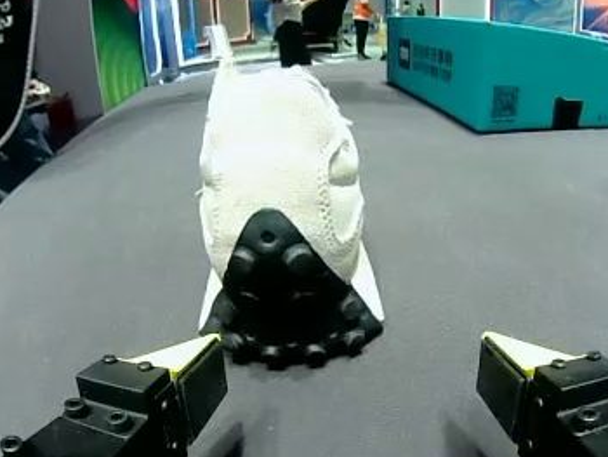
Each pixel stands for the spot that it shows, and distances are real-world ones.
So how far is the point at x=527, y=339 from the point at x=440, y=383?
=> 53 millimeters
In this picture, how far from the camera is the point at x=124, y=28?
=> 4282 millimeters
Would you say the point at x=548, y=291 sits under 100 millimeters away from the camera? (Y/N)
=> N
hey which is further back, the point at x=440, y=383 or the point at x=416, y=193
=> the point at x=416, y=193
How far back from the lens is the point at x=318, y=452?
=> 124 millimeters
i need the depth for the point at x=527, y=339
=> 153 millimeters
